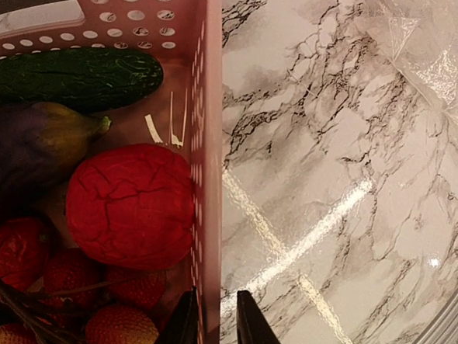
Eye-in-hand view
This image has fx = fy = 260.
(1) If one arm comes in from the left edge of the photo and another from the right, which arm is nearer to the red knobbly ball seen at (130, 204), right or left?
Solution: Left.
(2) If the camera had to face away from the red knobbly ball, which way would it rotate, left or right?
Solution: Right.
